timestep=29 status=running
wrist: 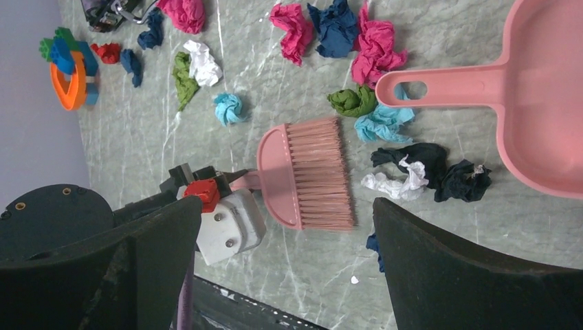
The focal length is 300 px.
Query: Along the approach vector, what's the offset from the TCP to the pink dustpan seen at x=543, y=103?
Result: 8.2cm
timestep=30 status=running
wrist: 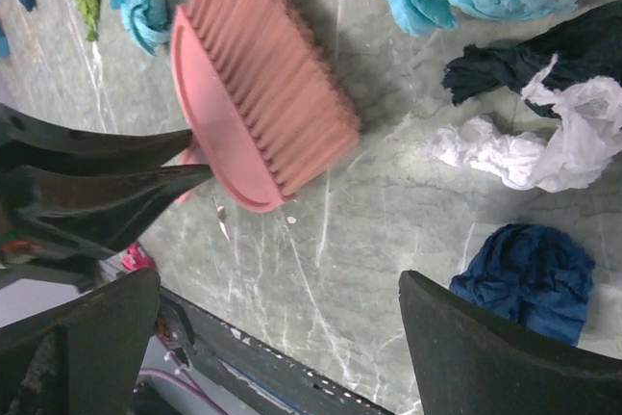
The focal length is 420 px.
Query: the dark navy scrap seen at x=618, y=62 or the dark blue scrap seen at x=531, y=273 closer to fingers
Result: the dark blue scrap
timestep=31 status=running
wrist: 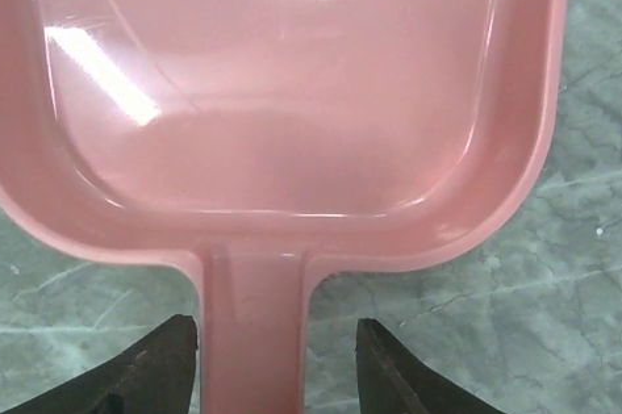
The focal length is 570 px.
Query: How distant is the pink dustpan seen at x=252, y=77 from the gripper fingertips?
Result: 6.8cm
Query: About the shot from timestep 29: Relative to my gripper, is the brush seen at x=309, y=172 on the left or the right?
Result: right
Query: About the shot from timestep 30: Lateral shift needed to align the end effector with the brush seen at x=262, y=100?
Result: left: 0.9cm
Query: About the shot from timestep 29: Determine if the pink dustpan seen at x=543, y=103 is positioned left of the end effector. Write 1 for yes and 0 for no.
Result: 0
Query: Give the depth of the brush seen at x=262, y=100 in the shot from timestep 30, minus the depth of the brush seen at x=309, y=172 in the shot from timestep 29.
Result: -12.5cm
